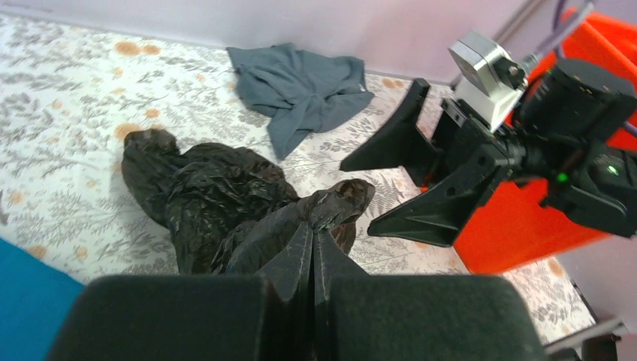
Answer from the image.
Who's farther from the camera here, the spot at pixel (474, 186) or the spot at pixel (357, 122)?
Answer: spot at pixel (357, 122)
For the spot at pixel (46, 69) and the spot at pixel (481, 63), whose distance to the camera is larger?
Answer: spot at pixel (46, 69)
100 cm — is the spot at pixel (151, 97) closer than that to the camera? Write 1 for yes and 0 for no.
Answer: 1
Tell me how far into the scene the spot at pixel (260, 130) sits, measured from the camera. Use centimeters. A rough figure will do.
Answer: 61
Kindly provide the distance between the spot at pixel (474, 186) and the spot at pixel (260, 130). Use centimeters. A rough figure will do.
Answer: 44
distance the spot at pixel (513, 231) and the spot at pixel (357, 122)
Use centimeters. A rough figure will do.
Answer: 38
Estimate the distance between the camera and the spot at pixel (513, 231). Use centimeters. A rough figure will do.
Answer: 53
